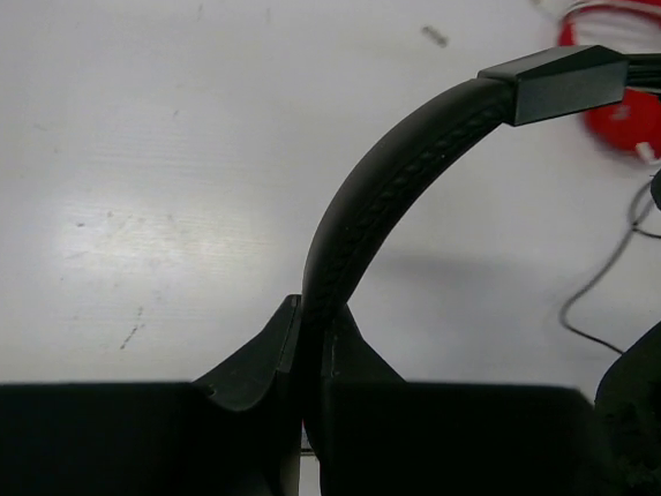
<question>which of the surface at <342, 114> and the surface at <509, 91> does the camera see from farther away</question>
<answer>surface at <342, 114></answer>
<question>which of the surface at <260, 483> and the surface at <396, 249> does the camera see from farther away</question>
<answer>surface at <396, 249></answer>
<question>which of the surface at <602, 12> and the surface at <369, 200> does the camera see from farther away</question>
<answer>surface at <602, 12></answer>
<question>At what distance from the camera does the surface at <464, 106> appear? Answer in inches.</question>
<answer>3.8</answer>
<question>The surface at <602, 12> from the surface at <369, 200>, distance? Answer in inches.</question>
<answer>22.6</answer>
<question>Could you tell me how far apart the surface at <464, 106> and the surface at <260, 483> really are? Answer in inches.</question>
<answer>3.2</answer>
